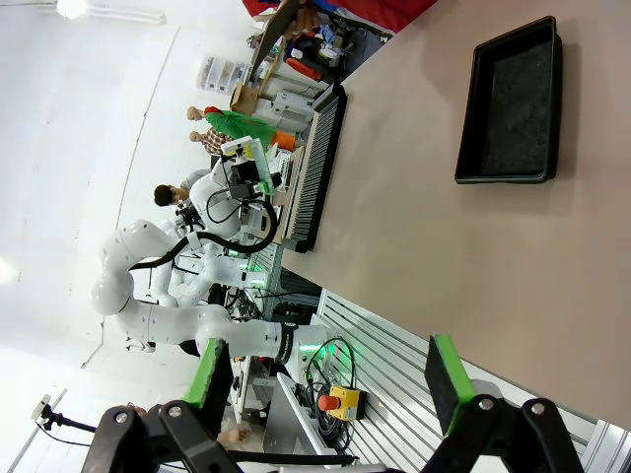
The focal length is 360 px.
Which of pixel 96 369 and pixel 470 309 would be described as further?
pixel 96 369

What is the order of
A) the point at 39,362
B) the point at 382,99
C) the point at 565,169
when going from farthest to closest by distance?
the point at 39,362 → the point at 382,99 → the point at 565,169

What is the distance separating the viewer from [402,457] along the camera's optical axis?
0.61m

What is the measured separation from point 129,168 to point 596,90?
17.809 ft

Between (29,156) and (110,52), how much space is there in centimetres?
201.0

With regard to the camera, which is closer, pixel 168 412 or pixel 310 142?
pixel 168 412

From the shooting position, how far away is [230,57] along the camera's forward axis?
15.973 ft

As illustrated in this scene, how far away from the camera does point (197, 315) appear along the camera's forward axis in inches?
38.10

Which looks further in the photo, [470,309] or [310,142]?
[310,142]

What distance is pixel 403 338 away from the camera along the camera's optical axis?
28.69 inches

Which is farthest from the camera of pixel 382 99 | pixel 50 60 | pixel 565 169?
pixel 50 60

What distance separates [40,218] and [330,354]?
5324mm

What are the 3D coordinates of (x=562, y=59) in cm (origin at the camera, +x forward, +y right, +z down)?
(26.9, 25.4, -19.2)

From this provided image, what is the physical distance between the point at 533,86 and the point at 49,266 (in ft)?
19.49

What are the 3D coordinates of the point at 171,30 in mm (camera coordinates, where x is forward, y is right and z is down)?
(4439, -2249, -3295)

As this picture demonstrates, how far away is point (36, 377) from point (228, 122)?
388.0 cm

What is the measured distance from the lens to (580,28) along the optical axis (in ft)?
0.81

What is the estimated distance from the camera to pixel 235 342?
0.97 m

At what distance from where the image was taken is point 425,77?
55.4 centimetres

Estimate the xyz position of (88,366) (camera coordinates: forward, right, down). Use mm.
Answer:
(3906, -3098, 1646)

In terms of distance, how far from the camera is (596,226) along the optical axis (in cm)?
23.1

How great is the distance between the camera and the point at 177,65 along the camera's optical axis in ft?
15.13

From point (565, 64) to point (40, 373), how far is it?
4.97m
